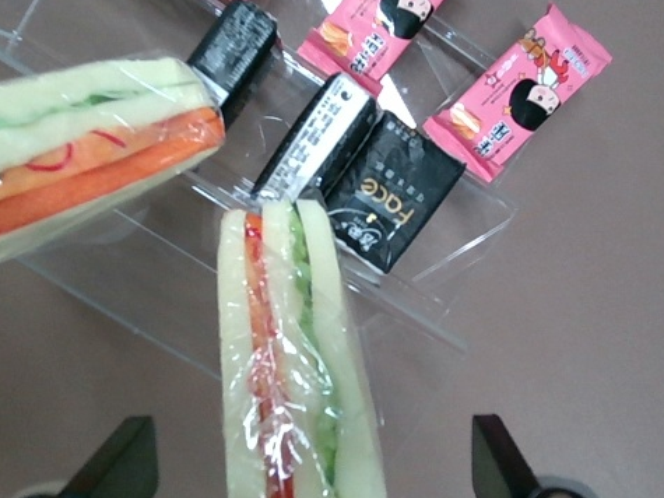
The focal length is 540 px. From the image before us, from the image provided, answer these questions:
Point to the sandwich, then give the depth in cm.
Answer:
(294, 424), 18.6 cm

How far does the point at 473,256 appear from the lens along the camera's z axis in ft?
1.350

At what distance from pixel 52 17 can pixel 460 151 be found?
0.297 meters

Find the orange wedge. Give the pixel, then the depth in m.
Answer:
(46,199), 0.189 m

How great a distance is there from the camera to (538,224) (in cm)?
41.0

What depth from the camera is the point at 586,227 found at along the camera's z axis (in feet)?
1.348

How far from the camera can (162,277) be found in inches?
15.98

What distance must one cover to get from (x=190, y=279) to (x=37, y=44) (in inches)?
7.74

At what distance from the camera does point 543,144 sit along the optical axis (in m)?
0.401

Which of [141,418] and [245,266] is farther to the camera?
[245,266]

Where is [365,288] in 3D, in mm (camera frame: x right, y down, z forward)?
(19, 22, 302)

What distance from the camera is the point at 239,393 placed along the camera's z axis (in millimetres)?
193

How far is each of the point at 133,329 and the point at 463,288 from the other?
0.252 m

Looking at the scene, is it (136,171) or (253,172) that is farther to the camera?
(253,172)

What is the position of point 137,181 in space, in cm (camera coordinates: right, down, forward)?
(-7.5, -2.6, 21.1)

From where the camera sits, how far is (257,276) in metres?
0.221

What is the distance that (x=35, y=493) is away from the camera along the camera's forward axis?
0.426 meters

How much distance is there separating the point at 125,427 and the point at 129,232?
0.947 feet
